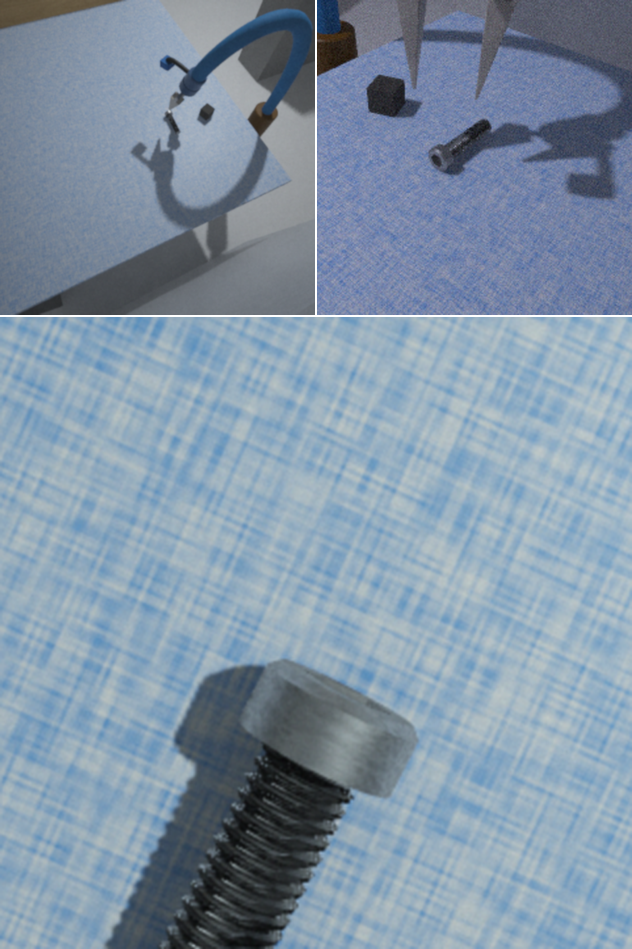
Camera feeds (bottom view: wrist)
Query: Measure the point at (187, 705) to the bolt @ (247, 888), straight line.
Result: Looks like 4.0 cm.
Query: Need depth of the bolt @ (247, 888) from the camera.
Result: The camera is 20.8 cm from the bolt @ (247, 888).
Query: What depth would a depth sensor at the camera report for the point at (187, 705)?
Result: I'd estimate 22.9 cm.
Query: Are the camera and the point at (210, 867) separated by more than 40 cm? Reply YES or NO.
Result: NO.
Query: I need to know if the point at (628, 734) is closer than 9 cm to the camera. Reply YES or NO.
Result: NO.
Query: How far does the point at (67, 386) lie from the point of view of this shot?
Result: I'd say 22.6 cm.
